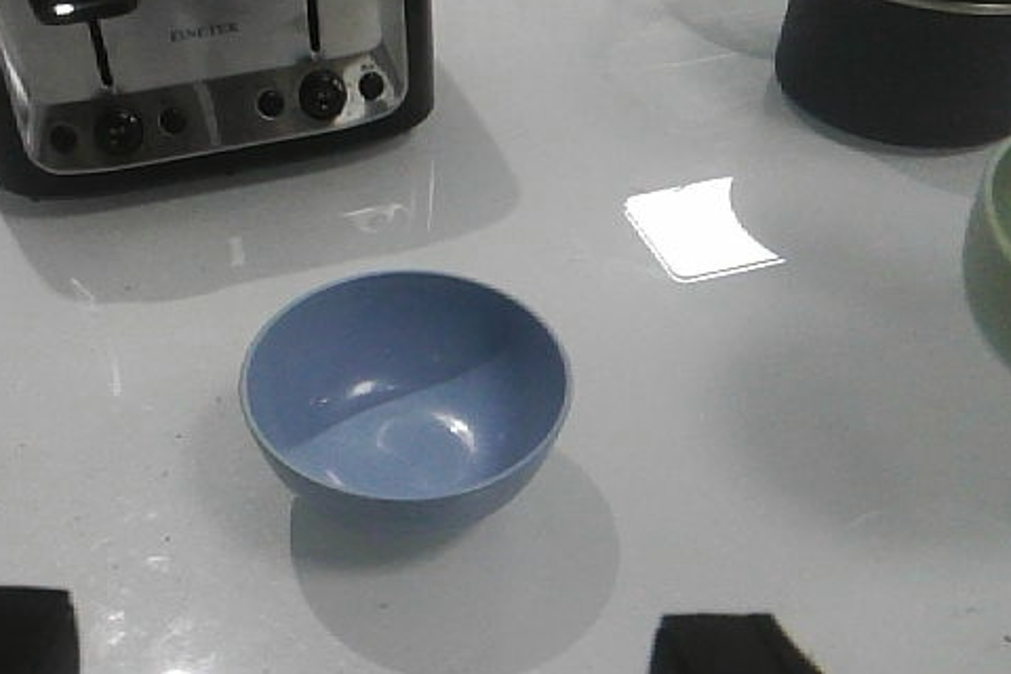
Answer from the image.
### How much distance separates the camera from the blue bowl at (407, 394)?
0.479 m

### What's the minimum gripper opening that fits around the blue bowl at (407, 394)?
0.131 m

